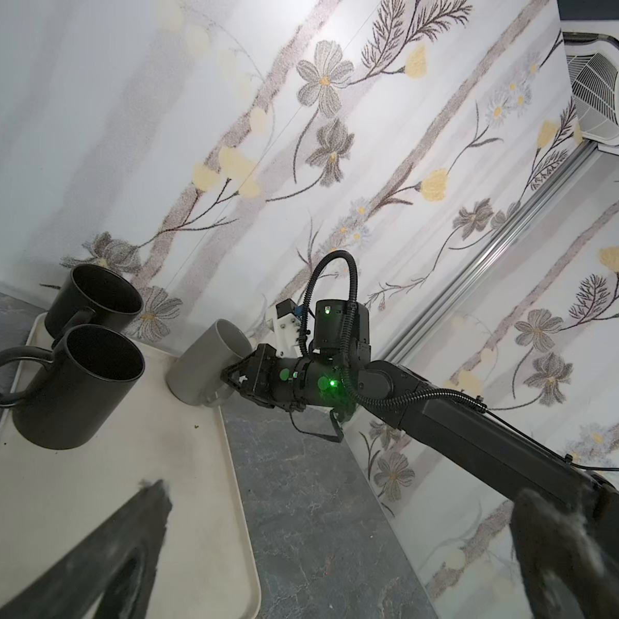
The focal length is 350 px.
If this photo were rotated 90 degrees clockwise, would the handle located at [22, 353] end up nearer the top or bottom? top
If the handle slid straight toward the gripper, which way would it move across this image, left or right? right
